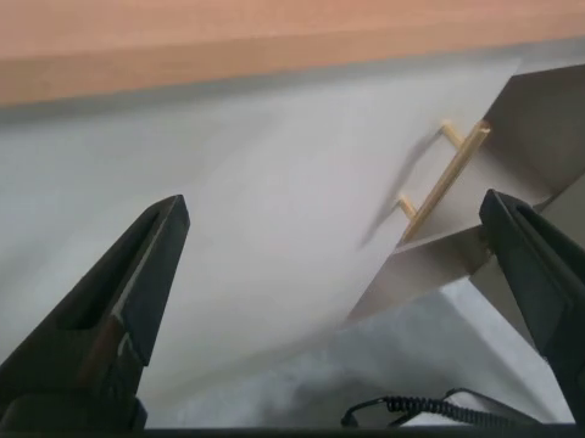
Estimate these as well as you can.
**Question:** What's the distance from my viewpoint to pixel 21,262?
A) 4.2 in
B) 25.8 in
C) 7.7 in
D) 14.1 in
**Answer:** C)

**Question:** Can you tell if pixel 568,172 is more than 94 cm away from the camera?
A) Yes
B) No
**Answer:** B)

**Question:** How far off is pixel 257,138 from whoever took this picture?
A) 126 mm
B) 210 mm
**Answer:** B)

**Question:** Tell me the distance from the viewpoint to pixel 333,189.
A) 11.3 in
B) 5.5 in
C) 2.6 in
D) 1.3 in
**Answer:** A)

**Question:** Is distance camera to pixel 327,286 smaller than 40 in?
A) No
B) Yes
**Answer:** B)

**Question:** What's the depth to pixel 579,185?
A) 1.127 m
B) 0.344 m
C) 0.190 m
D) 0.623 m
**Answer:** D)

